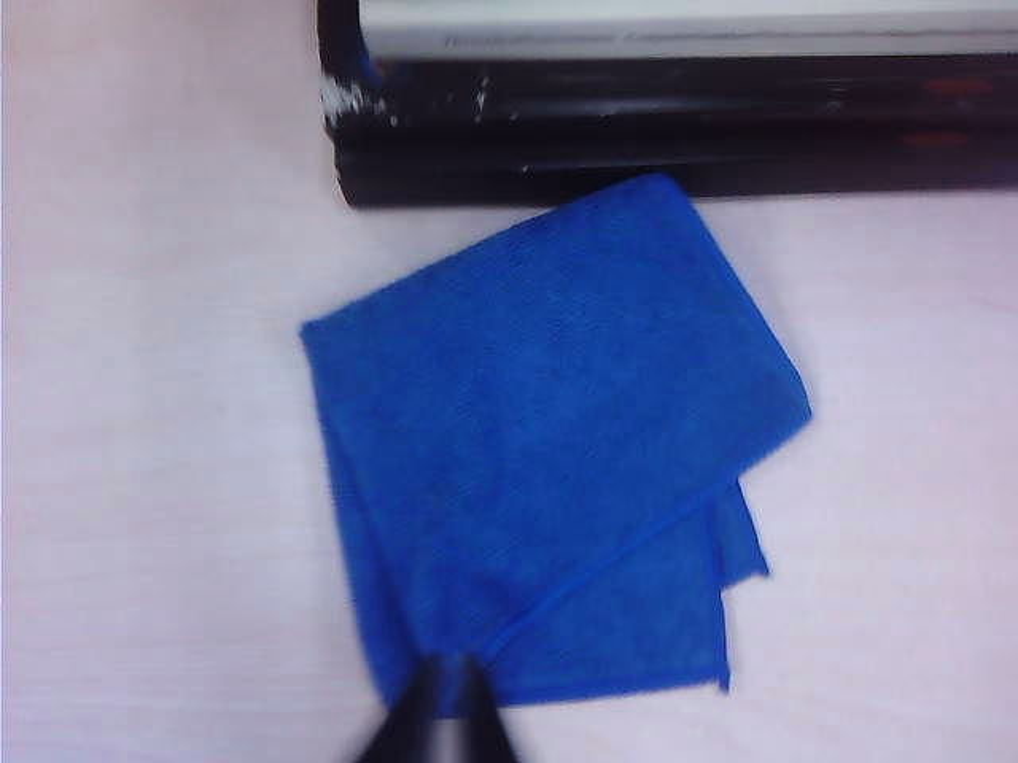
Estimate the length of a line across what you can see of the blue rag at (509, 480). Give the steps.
True span ~ 19.2 cm
Edges: (337, 527), (809, 400)
Span in pixels = sqrt((809 - 337)**2 + (527 - 400)**2) = 489 px
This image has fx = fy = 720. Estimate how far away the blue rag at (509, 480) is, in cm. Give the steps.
Distance = focal length * true span / span in pixels = 720 * 19.2 / 489 = 28.3 cm
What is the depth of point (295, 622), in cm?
28.4
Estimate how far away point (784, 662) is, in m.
0.285
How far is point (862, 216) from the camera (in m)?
0.311
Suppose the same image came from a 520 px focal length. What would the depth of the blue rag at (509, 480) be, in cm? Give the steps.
Distance = focal length * true span / span in pixels = 520 * 19.2 / 489 = 20.4 cm
